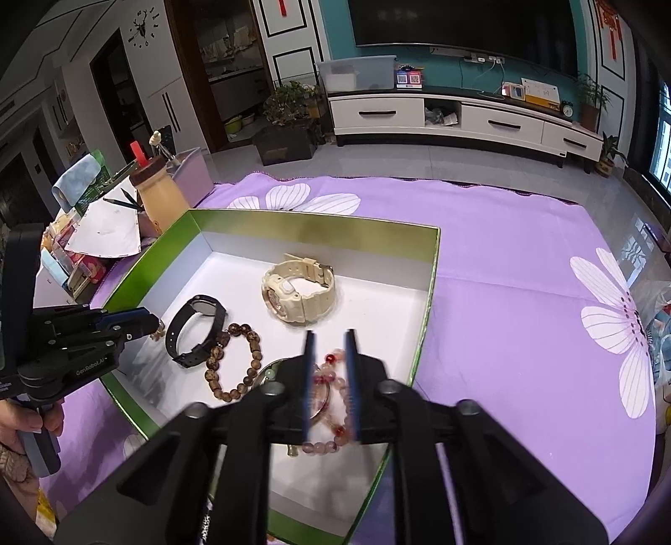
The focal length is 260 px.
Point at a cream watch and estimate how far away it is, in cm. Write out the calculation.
Position in the image: (283, 299)
Opposite edges: (262, 283), (335, 297)
Span in pixels = sqrt((335 - 262)**2 + (297 - 283)**2) = 74 px
Real span ~ 6.2 cm
Depth = focal length * real span / span in pixels = 260 * 6.2 / 74 = 21.8 cm
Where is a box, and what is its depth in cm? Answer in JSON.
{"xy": [217, 254], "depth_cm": 31.4}
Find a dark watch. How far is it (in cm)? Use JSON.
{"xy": [206, 305], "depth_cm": 22.9}
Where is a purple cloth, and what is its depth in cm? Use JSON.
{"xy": [508, 343], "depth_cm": 17.3}
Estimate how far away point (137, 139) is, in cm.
262.9
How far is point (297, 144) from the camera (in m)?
1.539
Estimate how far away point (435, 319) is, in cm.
20.5
